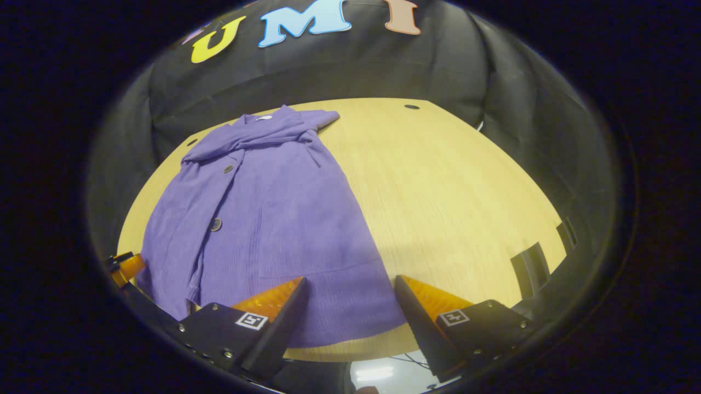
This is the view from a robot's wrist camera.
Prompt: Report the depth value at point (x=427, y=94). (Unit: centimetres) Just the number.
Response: 56.0

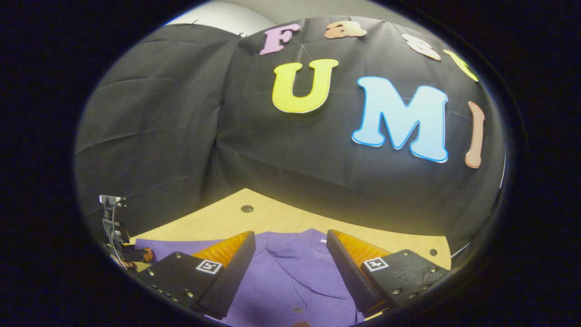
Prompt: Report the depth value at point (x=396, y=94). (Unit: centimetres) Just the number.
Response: 34.6

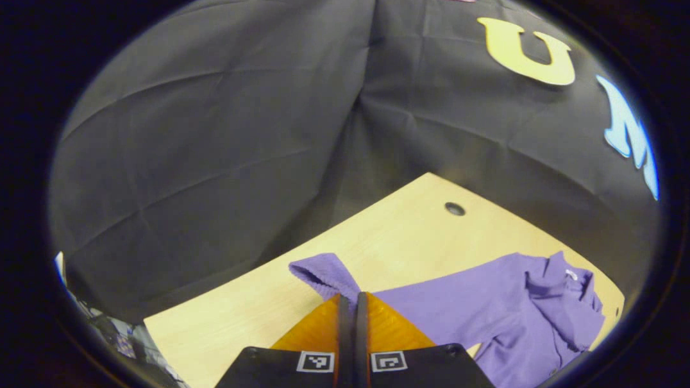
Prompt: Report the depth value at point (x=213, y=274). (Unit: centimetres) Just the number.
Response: 72.9

